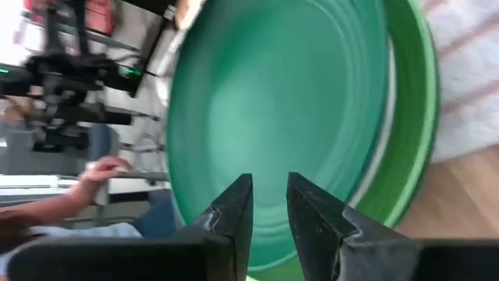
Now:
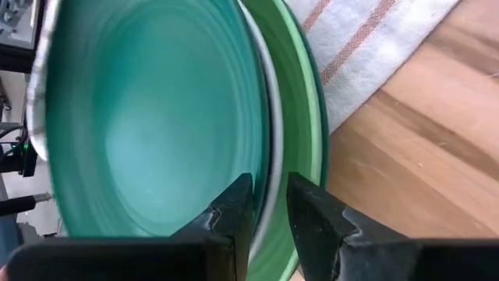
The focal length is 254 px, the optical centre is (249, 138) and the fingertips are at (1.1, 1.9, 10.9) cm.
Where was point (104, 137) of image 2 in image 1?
[211, 99]
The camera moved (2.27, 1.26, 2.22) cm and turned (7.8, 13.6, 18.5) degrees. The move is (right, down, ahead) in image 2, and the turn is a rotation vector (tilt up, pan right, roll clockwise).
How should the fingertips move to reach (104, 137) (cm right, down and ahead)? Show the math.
Same point in image 1: (211, 99)
Lens distortion: small
Without the rotation = (211, 99) rotated by (-7.8, -13.6, -18.5) degrees = (142, 157)
Parallax in x = 142 - 104 = 38 px
Pixels from centre = 142 - 249 = -107 px
Depth = (focal length · move right - pixels from centre · move ahead) / parallax = (254 · 2.27 - (-107) · 2.22) / 38 = (576.58 - (-237.54)) / 38 = 814.12 / 38 = 21.4 cm
Right of the camera ≈ -12.4 cm
Down from the camera ≈ -0.1 cm
From the fingertips = (right, down, depth) - fingertips = (-12.4, -0.1, 21.4) - (1.1, 1.9, 10.9) = (-13.5, -2.0, 10.5) cm
Would the fingertips close on that exact spot? no
